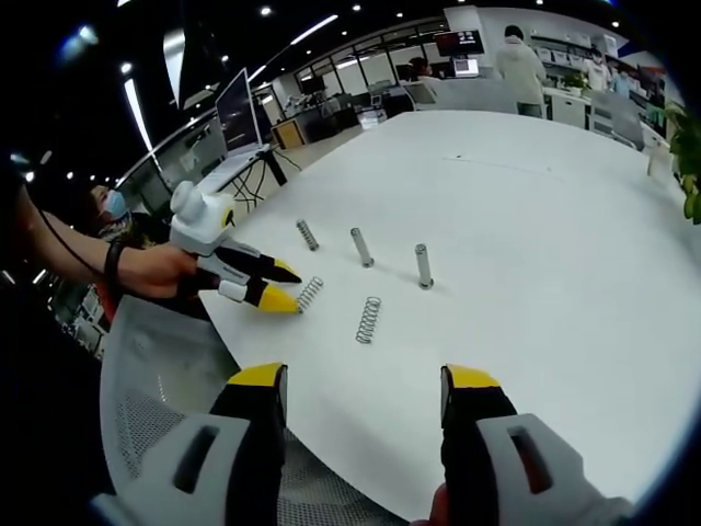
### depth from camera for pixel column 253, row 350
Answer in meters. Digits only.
0.271

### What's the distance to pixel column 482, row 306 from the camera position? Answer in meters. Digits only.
0.217

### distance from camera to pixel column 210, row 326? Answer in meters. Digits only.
0.343

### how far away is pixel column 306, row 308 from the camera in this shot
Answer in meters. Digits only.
0.294

